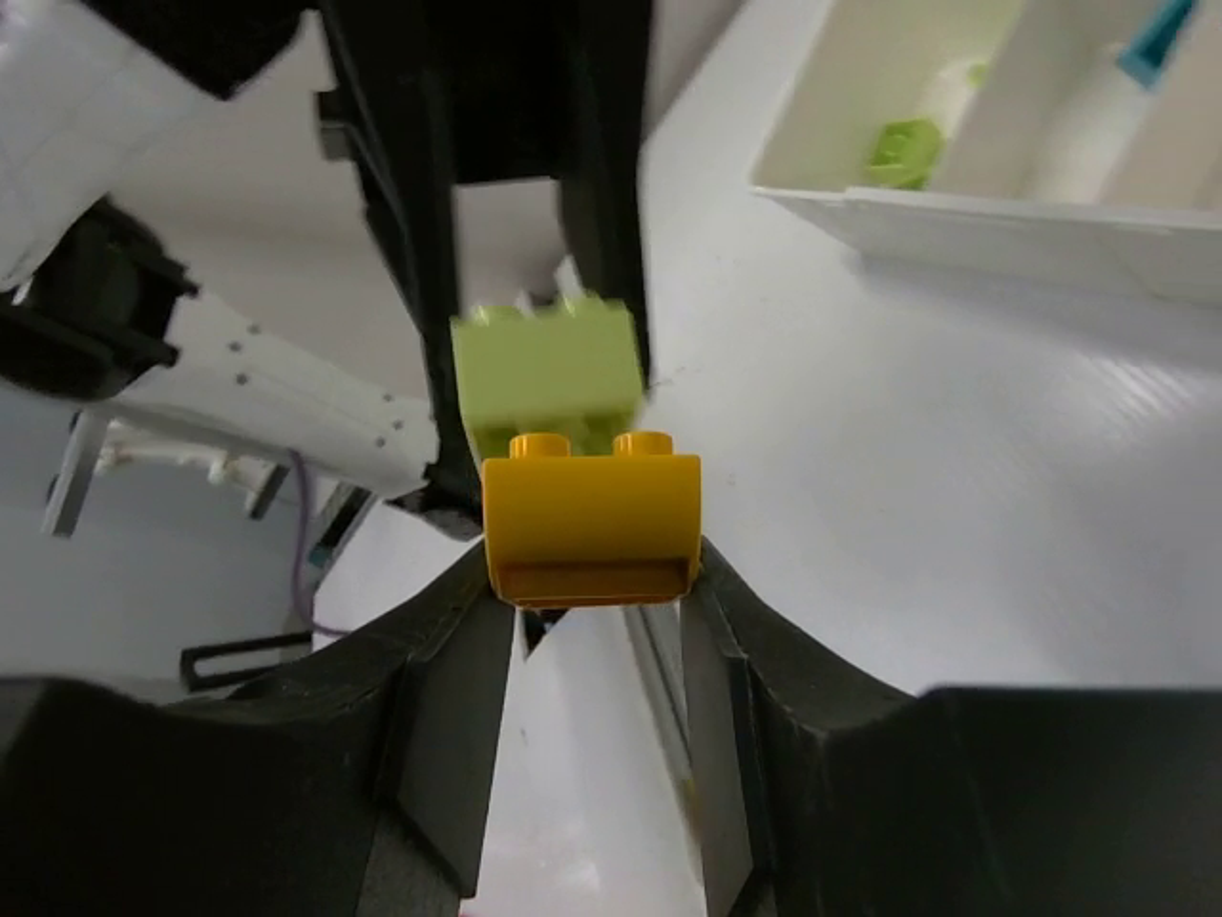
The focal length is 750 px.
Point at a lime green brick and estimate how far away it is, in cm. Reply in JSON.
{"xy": [558, 371], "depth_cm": 13.0}
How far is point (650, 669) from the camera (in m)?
0.512
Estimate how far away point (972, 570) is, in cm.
35.9
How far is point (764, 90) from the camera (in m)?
0.606
